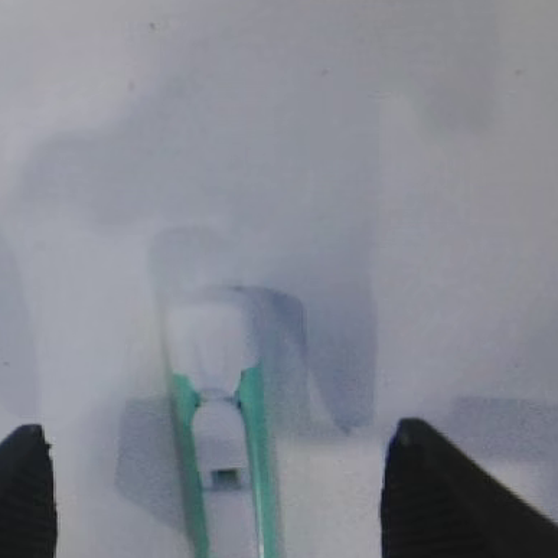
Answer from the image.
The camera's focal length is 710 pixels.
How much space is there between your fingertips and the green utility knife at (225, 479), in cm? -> I'd put it at 0.8 centimetres.
